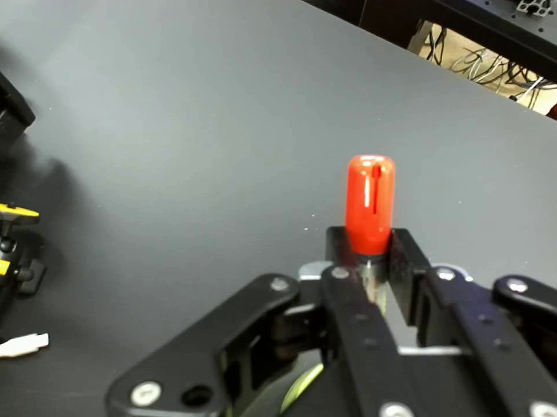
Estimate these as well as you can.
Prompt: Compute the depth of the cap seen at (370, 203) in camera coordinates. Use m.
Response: about 0.155 meters

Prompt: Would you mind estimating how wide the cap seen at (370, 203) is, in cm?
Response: about 1.7 centimeters

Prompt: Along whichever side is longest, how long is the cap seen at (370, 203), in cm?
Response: about 3.8 centimeters

